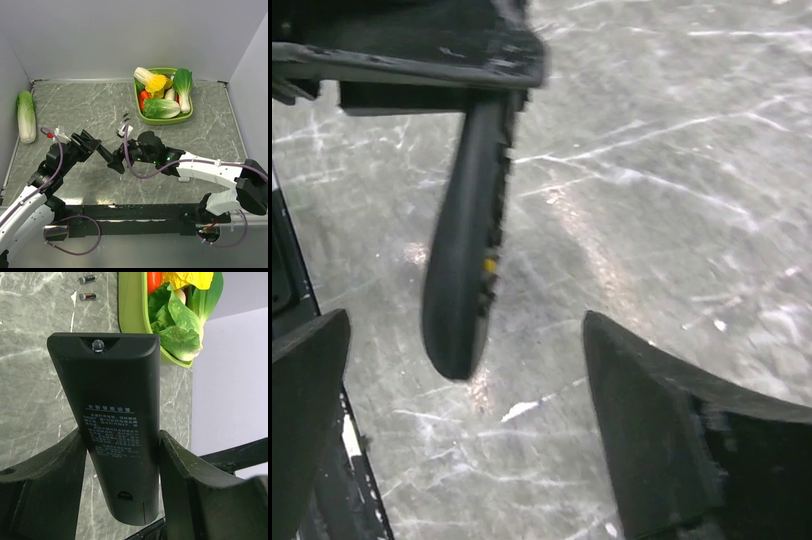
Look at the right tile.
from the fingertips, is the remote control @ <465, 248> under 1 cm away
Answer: no
